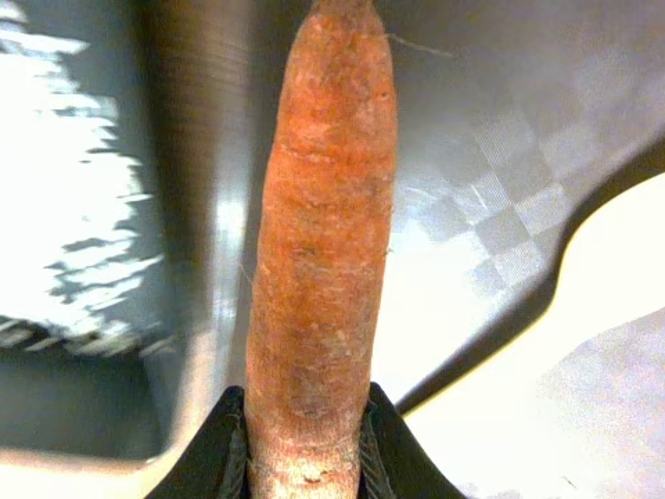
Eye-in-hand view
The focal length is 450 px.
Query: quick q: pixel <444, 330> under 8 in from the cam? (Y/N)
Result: Y
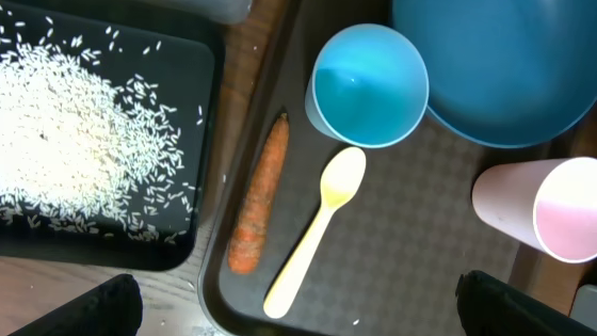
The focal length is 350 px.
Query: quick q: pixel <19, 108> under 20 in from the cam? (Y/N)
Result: Y
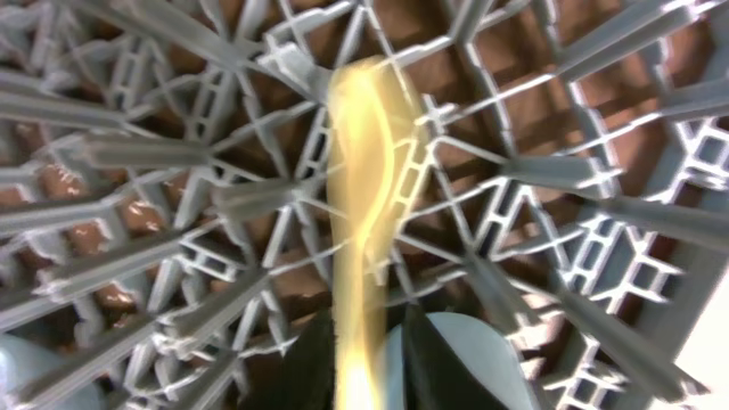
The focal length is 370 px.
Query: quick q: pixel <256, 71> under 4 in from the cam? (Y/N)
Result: N
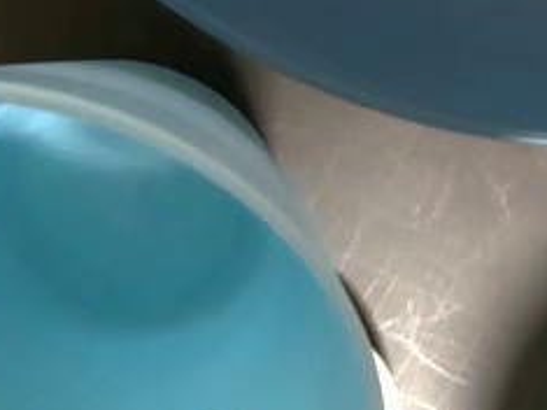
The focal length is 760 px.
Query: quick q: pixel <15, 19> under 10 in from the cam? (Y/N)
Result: Y
